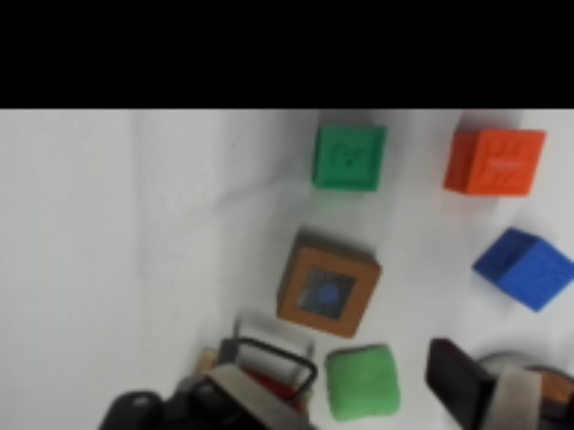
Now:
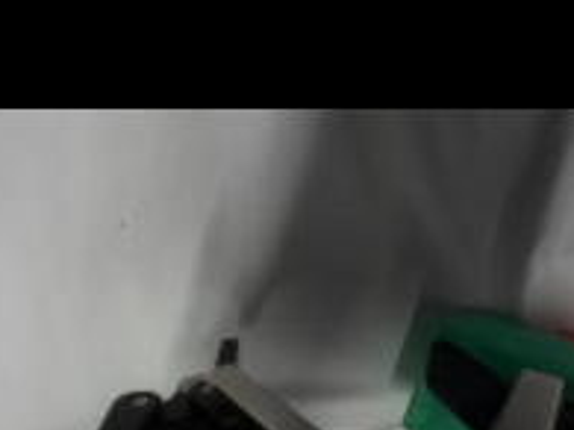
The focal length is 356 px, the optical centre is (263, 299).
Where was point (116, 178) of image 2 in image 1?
[241, 124]
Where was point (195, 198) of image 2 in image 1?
[277, 123]
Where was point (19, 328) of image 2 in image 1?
[208, 211]
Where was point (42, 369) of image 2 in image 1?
[222, 230]
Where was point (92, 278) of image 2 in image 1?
[238, 176]
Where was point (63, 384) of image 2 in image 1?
[232, 235]
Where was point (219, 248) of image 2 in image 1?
[293, 144]
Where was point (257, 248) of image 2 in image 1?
[310, 138]
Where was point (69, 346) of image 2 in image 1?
[232, 214]
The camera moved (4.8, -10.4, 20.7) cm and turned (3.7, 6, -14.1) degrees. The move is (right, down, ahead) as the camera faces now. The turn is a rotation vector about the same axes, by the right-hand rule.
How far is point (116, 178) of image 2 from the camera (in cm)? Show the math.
Match in image 1: (241, 124)
Lens distortion: small
With the camera's turn undone = (241, 124) rotated by (-3.7, -6, 14.1) degrees = (245, 146)
Disparity in x = 245 − 116 = 129 px
Pixels from centre = 245 − 263 = -18 px
Depth = (focal length × move right − pixels from centre × move ahead) / disparity = (356 × 4.8 − (-18) × 20.7) / 129 = (1708.8 − (-372.6)) / 129 = 2081.4 / 129 = 16.1 cm
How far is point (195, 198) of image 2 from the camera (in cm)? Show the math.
Match in image 1: (277, 123)
Lens distortion: small
With the camera's turn undone = (277, 123) rotated by (-3.7, -6, 14.1) degrees = (279, 155)
Disparity in x = 279 − 195 = 84 px
Pixels from centre = 279 − 263 = 16 px
Depth = (focal length × move right − pixels from centre × move ahead) / disparity = (356 × 4.8 − 16 × 20.7) / 84 = (1708.8 − 331.2) / 84 = 1377.6 / 84 = 16.4 cm
